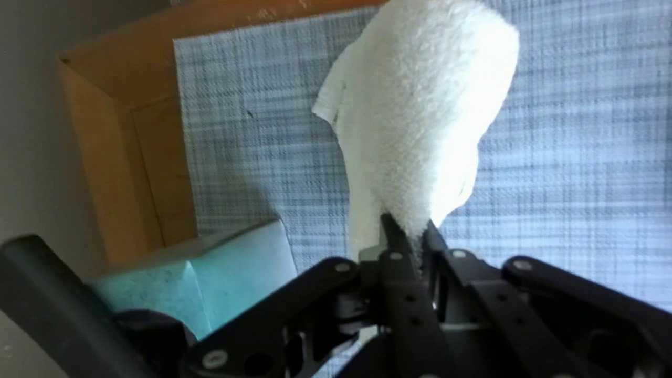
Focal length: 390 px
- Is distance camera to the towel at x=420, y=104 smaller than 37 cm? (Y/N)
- Y
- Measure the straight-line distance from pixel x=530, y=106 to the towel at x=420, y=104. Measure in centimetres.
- 16.8 cm
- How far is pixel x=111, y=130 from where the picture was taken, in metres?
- 0.399 m
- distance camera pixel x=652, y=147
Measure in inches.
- 10.3 in
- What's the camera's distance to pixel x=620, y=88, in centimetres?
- 26.1 cm
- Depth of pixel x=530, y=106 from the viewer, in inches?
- 11.0 in
